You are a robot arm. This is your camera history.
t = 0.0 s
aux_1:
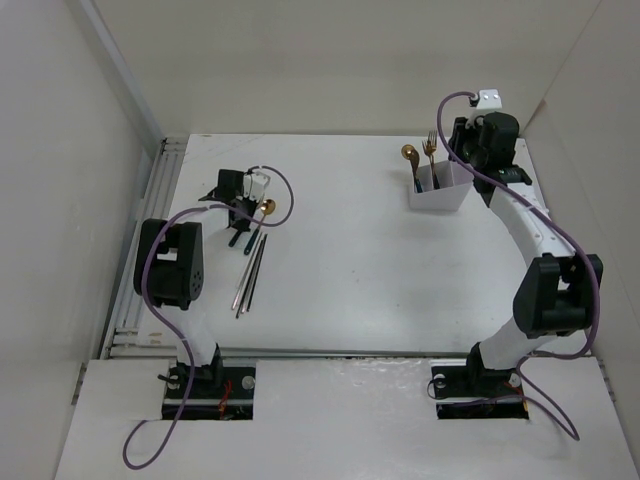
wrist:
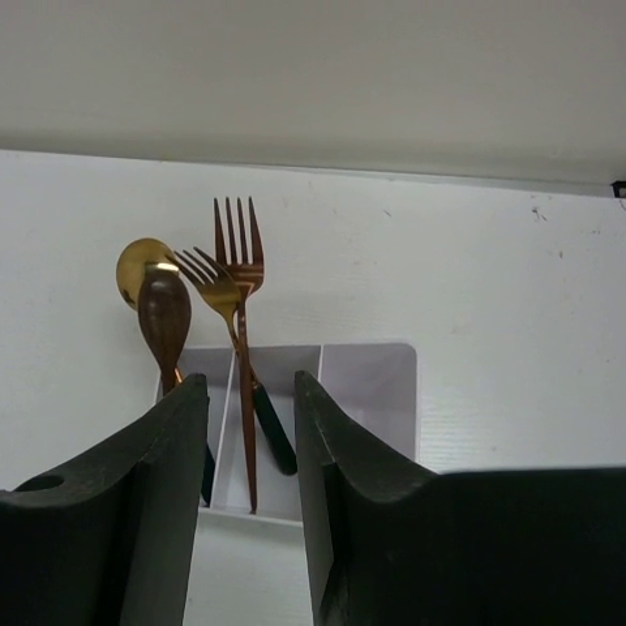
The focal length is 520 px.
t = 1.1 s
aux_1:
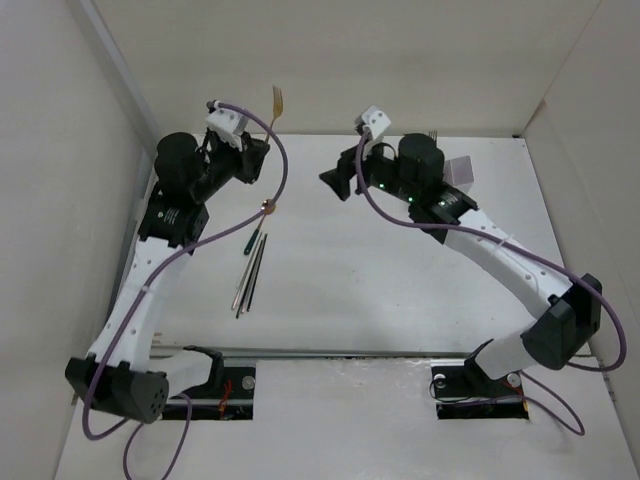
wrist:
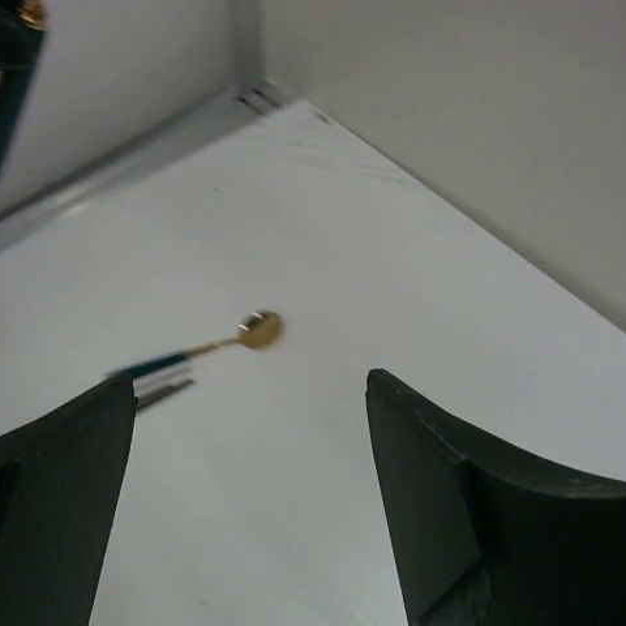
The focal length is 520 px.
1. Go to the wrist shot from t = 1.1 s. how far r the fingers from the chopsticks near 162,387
Approx. 38.0 cm.
